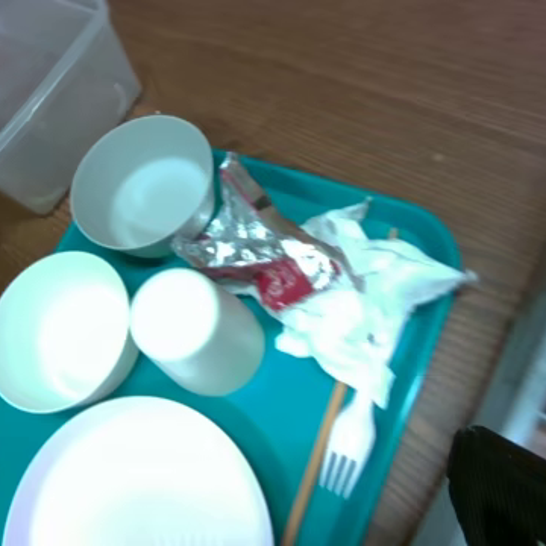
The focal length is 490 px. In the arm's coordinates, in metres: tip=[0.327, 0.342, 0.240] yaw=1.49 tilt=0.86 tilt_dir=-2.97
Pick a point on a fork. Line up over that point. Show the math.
Fork: at (346, 440)
Spot straight below the gripper: (323, 470)
Gap right in the picture ~ 0.016 m
Gap up in the picture ~ 0.016 m
Picture right, in the arm's axes = (cos(yaw), sin(yaw)) = (cos(1.49), sin(1.49)) = (0.081, 0.997)
Picture up, in the arm's axes = (-sin(yaw), cos(yaw)) = (-0.997, 0.081)
Move = gap right * picture right + gap up * picture up = 0.016 * (0.081, 0.997) + 0.016 * (-0.997, 0.081) = (-0.015, 0.017) m
New position = tip + move = (0.327, 0.342) + (-0.015, 0.017) = (0.312, 0.359) m
Distance to move = sqrt((-0.015)**2 + 0.017**2) = 0.023 m
Already lined up (within 0.02 m)? 0.023 >= 0.02, so no
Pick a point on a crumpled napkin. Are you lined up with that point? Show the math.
Crumpled napkin: at (367, 296)
Spot straight below the gripper: (323, 470)
Gap right in the picture ~ 0.037 m
Gap up in the picture ~ 0.102 m
Picture right, in the arm's axes = (cos(yaw), sin(yaw)) = (cos(1.49), sin(1.49)) = (0.081, 0.997)
Picture up, in the arm's axes = (-sin(yaw), cos(yaw)) = (-0.997, 0.081)
Move = gap right * picture right + gap up * picture up = 0.037 * (0.081, 0.997) + 0.102 * (-0.997, 0.081) = (-0.099, 0.045) m
New position = tip + move = (0.327, 0.342) + (-0.099, 0.045) = (0.228, 0.387) m
Distance to move = sqrt((-0.099)**2 + 0.045**2) = 0.109 m
Lined up (within 0.02 m)? 0.109 >= 0.02, so no
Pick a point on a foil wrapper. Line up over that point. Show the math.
Foil wrapper: at (260, 249)
Spot straight below the gripper: (323, 470)
Gap right in the picture ~ -0.027 m
Gap up in the picture ~ 0.131 m
Picture right, in the arm's axes = (cos(yaw), sin(yaw)) = (cos(1.49), sin(1.49)) = (0.081, 0.997)
Picture up, in the arm's axes = (-sin(yaw), cos(yaw)) = (-0.997, 0.081)
Move = gap right * picture right + gap up * picture up = -0.027 * (0.081, 0.997) + 0.131 * (-0.997, 0.081) = (-0.133, -0.016) m
New position = tip + move = (0.327, 0.342) + (-0.133, -0.016) = (0.194, 0.326) m
Distance to move = sqrt((-0.133)**2 + (-0.016)**2) = 0.134 m
Already lined up (within 0.02 m)? 0.134 >= 0.02, so no
